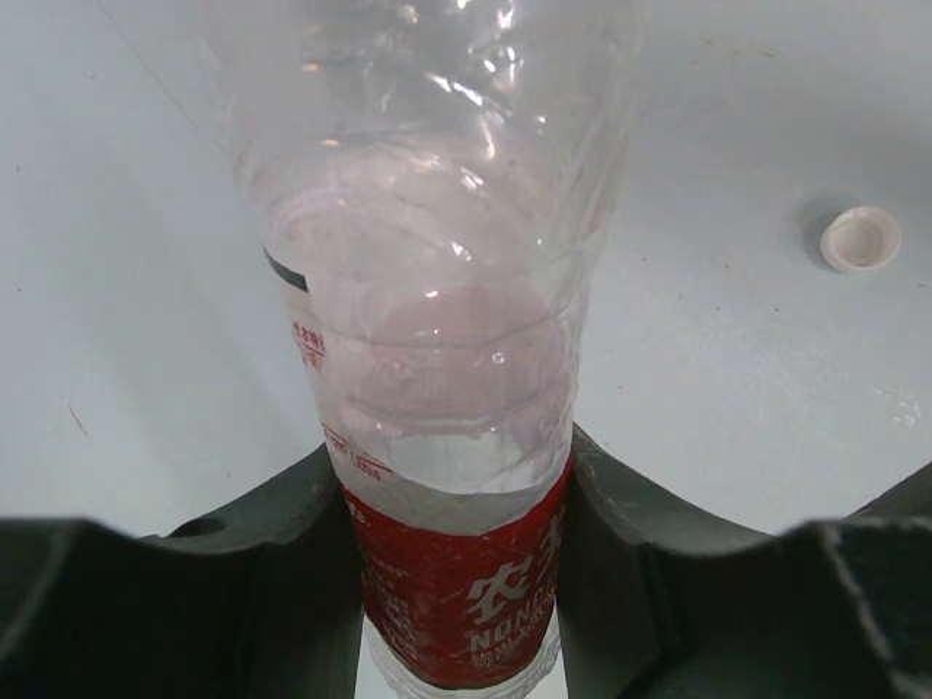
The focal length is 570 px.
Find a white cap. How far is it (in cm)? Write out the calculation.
Pixel: (859, 236)
Opposite edges: (860, 206), (860, 270)
Apparent span = 270 − 206 = 64 px
Real span ≈ 3.2 cm
Distance = focal length × real span / apparent span = 570 × 3.2 / 64 = 28.5 cm
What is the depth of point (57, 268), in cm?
40.2
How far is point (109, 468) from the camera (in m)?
0.378
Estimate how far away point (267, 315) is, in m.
0.360
